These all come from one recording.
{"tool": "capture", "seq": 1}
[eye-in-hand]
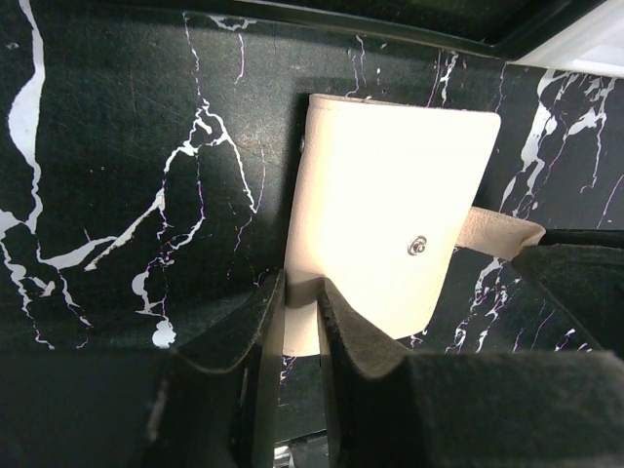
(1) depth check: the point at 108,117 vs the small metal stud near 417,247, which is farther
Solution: The small metal stud near 417,247
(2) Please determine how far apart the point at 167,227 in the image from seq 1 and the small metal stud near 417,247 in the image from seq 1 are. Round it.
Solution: ~9 cm
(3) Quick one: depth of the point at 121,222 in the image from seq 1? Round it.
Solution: ~12 cm
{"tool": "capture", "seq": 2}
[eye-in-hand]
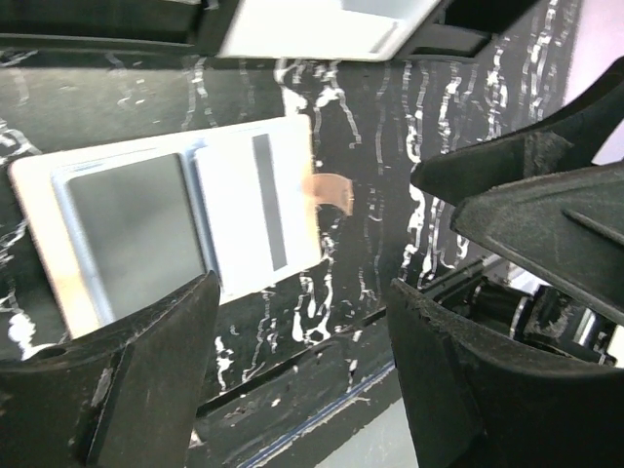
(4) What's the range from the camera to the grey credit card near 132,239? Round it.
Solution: ~18 cm
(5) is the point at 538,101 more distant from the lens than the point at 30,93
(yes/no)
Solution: Yes
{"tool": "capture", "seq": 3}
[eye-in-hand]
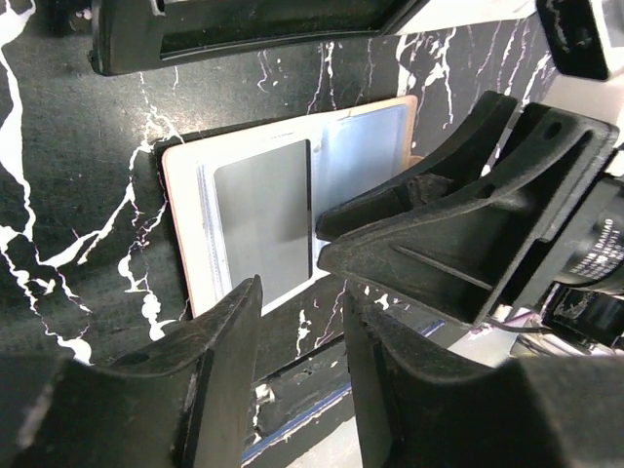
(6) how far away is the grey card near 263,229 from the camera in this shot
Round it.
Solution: ~19 cm
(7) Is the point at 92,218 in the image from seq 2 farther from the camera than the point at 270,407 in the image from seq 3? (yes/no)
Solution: No
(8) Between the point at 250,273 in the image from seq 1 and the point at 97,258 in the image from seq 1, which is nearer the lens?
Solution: The point at 97,258 in the image from seq 1
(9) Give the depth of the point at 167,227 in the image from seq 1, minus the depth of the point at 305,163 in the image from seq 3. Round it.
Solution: -6 cm
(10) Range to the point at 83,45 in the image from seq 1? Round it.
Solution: ~10 cm
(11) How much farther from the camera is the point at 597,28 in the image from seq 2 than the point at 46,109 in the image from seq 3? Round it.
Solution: 43 cm
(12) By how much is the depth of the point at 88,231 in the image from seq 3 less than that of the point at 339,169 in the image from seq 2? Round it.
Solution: 14 cm
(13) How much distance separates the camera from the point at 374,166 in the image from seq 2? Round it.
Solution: ~31 cm
